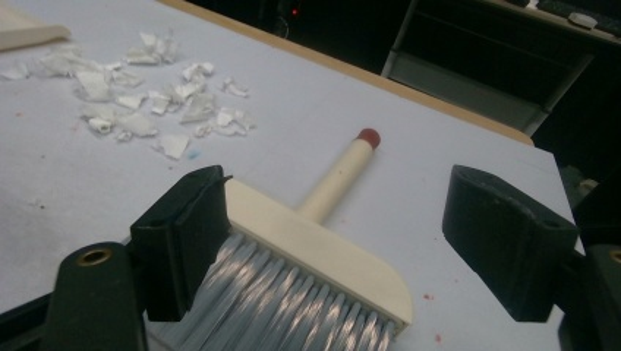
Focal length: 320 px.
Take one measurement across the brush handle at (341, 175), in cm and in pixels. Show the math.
Real size: about 2.2 cm
Opposite edges: (331, 167), (352, 184)
Size in the image = sqrt((352 - 331)^2 + (184 - 167)^2) = 27 px
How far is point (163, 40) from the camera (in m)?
0.405
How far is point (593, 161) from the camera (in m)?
1.522
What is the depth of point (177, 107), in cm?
30.1
